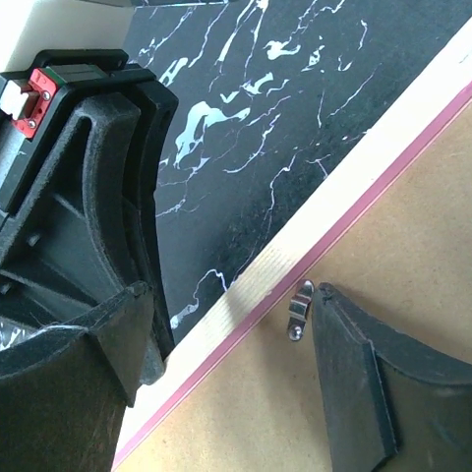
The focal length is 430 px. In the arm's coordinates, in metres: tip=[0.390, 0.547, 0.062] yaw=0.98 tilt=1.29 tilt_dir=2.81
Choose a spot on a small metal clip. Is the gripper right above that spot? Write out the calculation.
Small metal clip: at (301, 300)
Spot straight below the gripper: (274, 300)
Offset right in the image ≈ 0.012 m
Offset up in the image ≈ -0.002 m
Image right, in the arm's axes = (cos(yaw), sin(yaw)) = (cos(0.98), sin(0.98)) = (0.557, 0.830)
Image up, in the arm's axes = (-sin(yaw), cos(yaw)) = (-0.830, 0.557)
Move = offset right · image right + offset up · image up = 0.012 · (0.557, 0.830) + (-0.002) · (-0.830, 0.557) = (0.008, 0.009) m
Target = tip + move = (0.390, 0.547) + (0.008, 0.009) = (0.398, 0.556) m
Length of the move = √(0.008² + 0.009²) = 0.012 m
Lined up (within 0.02 m)? 0.012 < 0.02, so yes
